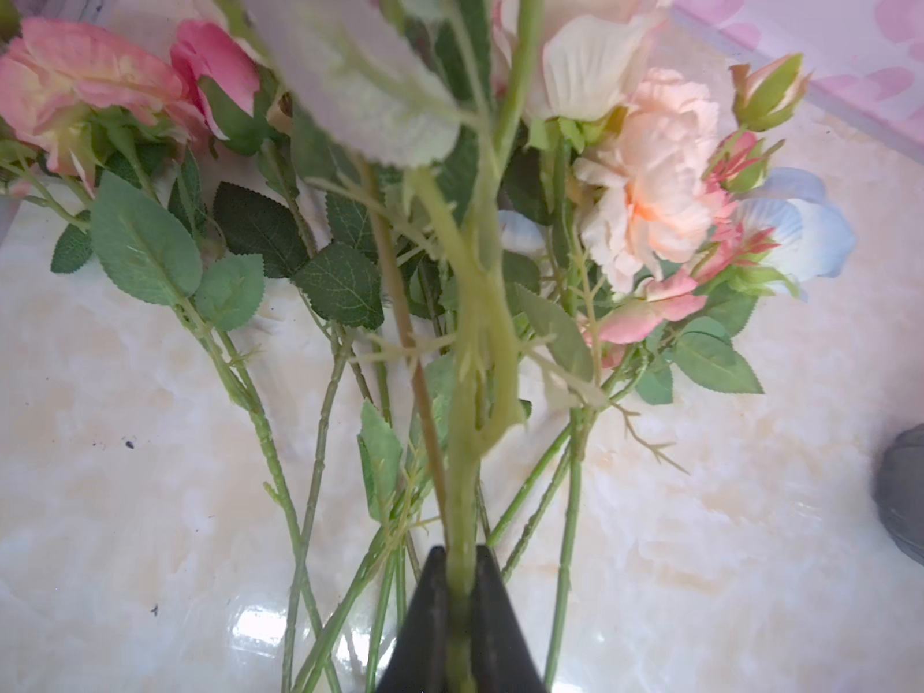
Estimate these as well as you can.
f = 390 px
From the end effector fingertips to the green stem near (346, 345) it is 0.149 m.
